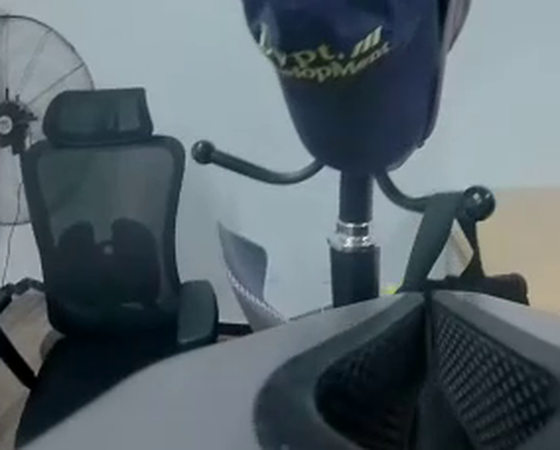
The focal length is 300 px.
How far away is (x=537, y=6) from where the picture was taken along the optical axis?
0.642 m

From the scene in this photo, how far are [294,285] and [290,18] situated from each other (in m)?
1.351

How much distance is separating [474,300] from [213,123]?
48.92 inches

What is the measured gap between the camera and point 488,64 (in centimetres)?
81.4

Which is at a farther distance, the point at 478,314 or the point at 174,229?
the point at 174,229

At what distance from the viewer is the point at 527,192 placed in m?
0.921

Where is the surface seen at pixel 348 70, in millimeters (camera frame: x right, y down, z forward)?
(31, -82, 143)

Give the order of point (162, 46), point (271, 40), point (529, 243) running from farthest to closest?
1. point (162, 46)
2. point (529, 243)
3. point (271, 40)

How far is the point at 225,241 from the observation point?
737mm

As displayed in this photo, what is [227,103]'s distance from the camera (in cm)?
116.5

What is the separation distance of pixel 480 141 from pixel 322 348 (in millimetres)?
1193

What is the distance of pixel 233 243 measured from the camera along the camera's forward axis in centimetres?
79.3

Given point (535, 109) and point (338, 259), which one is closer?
point (338, 259)

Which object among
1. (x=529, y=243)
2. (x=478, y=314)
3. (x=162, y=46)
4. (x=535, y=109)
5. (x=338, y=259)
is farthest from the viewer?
(x=162, y=46)

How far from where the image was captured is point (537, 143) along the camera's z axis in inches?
34.35

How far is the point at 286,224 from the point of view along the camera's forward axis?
1.301m

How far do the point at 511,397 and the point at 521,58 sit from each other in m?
1.288

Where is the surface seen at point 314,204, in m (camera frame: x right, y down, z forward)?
(0.134, -0.081, 1.231)

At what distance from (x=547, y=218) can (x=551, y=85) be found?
61.4 cm

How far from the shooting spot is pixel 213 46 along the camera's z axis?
1.089 m

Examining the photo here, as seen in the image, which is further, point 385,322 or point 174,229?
point 174,229

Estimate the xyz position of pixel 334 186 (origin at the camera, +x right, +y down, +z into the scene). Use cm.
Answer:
(20.6, -14.7, 117.9)

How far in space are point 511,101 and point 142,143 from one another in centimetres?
133.4
